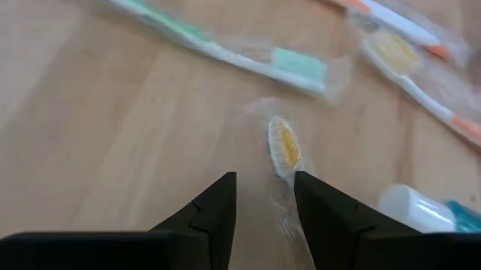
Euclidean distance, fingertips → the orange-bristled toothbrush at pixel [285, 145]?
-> 1.9 centimetres
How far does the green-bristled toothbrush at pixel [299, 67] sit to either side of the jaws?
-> 1.9 centimetres right
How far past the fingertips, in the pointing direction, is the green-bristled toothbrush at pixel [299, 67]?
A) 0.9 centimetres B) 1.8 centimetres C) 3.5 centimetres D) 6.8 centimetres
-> C)
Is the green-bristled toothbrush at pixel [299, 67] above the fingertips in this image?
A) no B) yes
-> B)
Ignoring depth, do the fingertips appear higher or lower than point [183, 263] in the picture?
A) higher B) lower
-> A)
